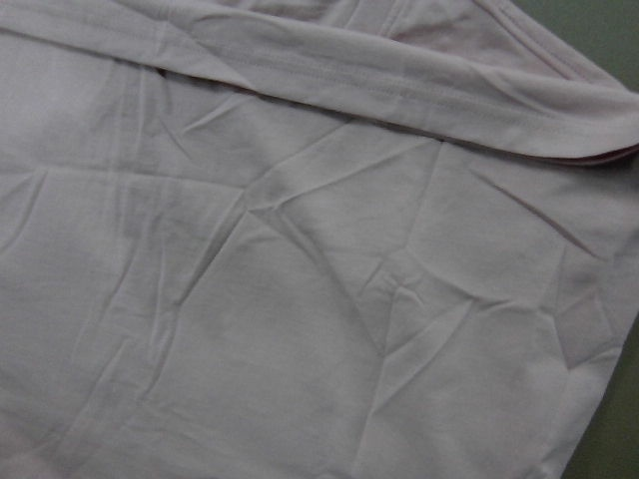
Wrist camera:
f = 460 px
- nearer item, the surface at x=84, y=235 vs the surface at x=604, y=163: surface at x=604, y=163
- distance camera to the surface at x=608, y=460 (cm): 22.0
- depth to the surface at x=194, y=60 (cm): 24.0
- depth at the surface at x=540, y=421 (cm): 22.4
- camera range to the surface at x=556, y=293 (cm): 21.9
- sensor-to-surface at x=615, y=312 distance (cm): 21.5
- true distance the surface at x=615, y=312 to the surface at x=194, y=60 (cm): 24.2
